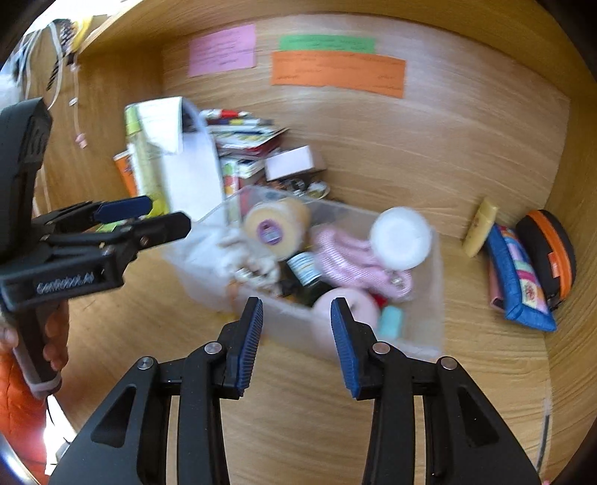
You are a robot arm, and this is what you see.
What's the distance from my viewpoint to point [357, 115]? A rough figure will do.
298 millimetres.
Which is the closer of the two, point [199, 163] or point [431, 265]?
Point [431, 265].
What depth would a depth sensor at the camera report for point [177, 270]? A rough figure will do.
205 millimetres.
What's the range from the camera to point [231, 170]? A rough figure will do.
306 millimetres.
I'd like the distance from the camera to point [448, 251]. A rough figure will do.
321 millimetres.
